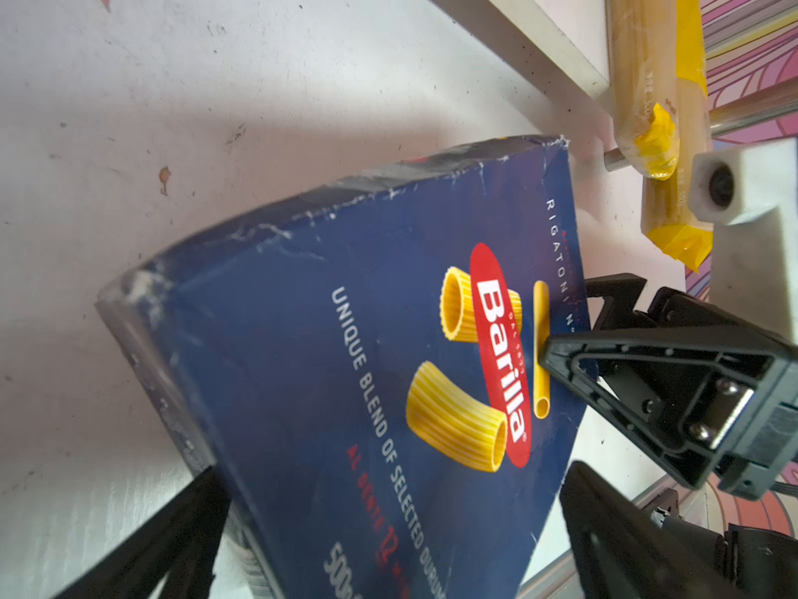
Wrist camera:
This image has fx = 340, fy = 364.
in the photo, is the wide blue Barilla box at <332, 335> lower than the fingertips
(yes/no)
No

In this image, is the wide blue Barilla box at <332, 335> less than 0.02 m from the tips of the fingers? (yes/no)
No

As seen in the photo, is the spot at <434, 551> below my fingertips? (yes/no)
Yes

